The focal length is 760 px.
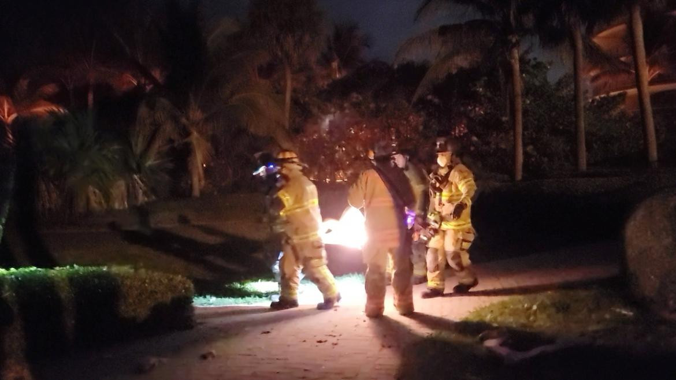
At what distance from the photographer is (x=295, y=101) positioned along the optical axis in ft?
101

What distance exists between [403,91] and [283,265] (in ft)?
60.5

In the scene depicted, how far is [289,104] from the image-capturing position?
29.3 meters

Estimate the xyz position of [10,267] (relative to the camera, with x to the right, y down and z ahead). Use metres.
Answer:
(-6.97, 1.64, 16.25)

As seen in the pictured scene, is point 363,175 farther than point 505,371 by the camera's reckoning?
Yes

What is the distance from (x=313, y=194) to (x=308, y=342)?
248cm

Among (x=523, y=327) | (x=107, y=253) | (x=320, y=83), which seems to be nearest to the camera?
(x=523, y=327)

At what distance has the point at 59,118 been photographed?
2166 cm

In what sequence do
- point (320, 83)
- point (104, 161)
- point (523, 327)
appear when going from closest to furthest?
point (523, 327)
point (104, 161)
point (320, 83)

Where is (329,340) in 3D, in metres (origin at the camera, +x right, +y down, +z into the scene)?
(-0.08, 1.52, 7.72)

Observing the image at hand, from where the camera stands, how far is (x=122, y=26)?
2008 centimetres

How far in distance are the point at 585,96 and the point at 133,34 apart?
630 inches

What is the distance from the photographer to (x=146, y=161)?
24.2 meters

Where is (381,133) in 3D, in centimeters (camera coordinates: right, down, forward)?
(136, -180, 2417)

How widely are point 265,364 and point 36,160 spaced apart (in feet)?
51.1

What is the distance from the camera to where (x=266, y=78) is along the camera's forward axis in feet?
101

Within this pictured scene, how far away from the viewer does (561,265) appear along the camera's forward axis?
1135 cm

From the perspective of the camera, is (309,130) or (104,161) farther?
(309,130)

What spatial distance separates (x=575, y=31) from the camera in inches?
832

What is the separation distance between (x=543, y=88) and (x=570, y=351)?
20.6 metres

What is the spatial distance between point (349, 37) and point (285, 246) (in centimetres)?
3648

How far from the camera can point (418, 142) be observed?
23312 millimetres

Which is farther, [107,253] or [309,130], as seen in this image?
[309,130]
